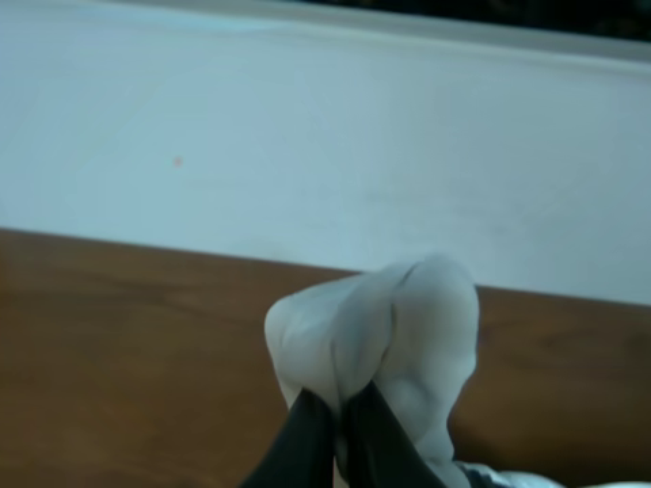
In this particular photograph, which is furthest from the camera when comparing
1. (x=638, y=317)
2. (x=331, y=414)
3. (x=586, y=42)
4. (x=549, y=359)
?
(x=638, y=317)

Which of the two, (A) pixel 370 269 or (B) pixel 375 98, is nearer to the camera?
(B) pixel 375 98

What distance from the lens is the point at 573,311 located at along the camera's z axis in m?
0.682

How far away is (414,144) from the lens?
1.864 feet

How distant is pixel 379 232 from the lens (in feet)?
2.179

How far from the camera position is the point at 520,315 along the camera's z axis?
0.670 m

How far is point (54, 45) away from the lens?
0.538 m

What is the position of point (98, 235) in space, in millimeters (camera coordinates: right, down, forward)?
(-370, -14, 729)

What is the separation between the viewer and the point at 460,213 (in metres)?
0.627

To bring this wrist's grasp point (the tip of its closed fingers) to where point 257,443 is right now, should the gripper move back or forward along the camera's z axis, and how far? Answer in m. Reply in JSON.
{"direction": "forward", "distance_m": 0.402}

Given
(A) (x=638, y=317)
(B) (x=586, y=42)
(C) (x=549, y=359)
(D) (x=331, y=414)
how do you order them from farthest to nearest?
(A) (x=638, y=317), (C) (x=549, y=359), (B) (x=586, y=42), (D) (x=331, y=414)

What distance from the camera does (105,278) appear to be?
2.204ft

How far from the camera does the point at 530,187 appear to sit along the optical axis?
0.588 meters

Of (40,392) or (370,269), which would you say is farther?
(370,269)

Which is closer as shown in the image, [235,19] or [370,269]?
[235,19]

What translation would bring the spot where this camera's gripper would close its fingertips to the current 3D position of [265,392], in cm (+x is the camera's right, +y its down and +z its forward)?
(-7.6, 14.9, 45.0)

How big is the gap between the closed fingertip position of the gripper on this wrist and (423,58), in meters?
0.488

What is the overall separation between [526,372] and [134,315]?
0.549 m

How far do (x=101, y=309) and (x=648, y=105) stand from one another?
75.4 centimetres

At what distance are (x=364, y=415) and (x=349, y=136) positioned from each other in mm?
525

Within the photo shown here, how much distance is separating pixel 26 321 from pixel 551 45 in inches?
29.41

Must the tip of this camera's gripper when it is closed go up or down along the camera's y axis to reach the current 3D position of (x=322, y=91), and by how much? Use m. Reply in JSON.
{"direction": "up", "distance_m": 0.220}

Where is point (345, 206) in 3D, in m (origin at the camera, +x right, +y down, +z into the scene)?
(0.029, -0.054, 0.640)

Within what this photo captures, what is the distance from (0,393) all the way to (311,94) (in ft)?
1.680

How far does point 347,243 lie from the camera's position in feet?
2.239

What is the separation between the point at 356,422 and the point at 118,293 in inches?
25.76

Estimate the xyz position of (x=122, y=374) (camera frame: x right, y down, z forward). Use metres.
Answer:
(-0.251, 0.162, 0.552)
